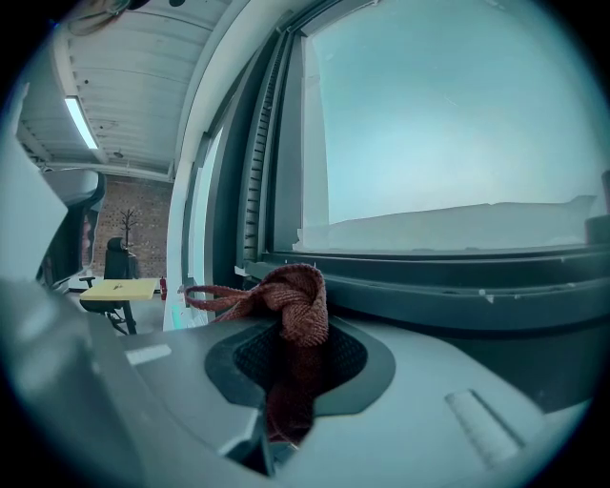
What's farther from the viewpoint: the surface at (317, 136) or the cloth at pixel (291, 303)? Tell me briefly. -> The surface at (317, 136) is the more distant one.
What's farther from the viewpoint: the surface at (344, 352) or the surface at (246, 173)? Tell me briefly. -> The surface at (246, 173) is the more distant one.
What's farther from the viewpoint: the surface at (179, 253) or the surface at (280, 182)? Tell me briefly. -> The surface at (179, 253) is the more distant one.
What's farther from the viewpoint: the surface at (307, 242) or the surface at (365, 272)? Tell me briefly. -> The surface at (307, 242) is the more distant one.
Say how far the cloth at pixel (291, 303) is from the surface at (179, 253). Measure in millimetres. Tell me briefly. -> The distance is about 2808 millimetres.
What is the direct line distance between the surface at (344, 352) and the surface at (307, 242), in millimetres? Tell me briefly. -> roughly 157 millimetres
